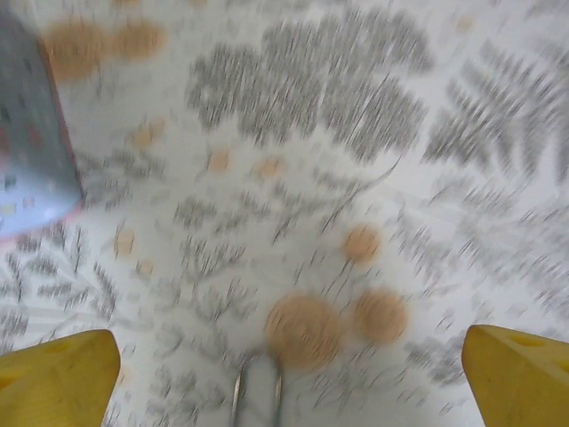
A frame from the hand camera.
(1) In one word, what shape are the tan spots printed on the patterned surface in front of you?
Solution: Round
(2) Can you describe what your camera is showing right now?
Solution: Between my two yellow gripper fingers is a blurry white surface printed with grey leafy plants and tan spots, with a thin metal loop at the bottom and part of a pale blue object with a pinkish edge at the upper left.
(3) Distance of point (16, 356) from the lens?
Solution: approximately 3.0 inches
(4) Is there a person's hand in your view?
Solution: No, there's no hand.
